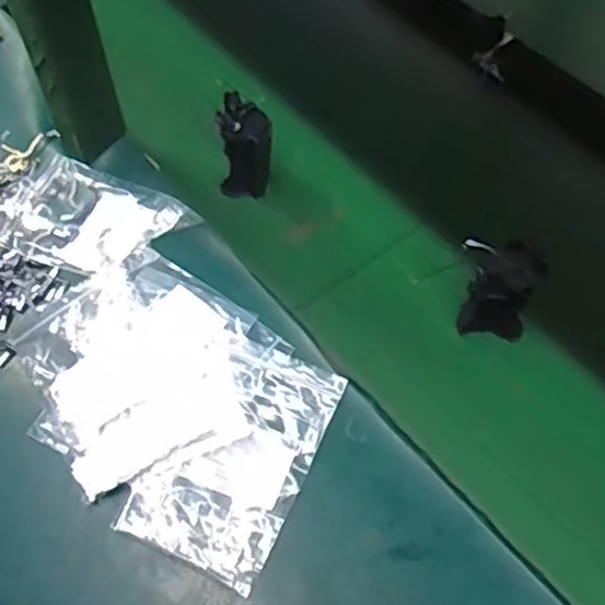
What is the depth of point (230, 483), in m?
0.463
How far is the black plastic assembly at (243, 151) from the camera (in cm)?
56.1
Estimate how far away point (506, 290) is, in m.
0.472
